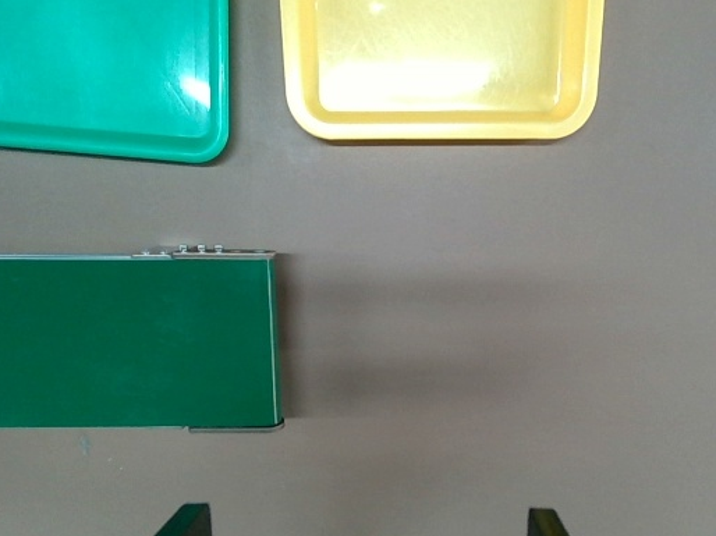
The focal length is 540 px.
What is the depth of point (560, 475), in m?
0.583
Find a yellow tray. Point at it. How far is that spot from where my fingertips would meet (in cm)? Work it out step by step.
Where the fingertips would meet: pixel (374, 521), depth ≈ 16.4 cm
Yellow tray: pixel (386, 64), depth ≈ 46.9 cm
Ahead = object depth - fingertip depth = 46.9 - 16.4 = 30.5 cm
Right of the fingertips ≈ -1.0 cm
Down from the fingertips ≈ -28.8 cm
Total distance = √(ahead² + right² + down²) = √(30.5² + (-1.0)² + (-28.8)²) = 42.0 cm
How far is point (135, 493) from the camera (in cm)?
56.8
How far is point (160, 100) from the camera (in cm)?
46.8
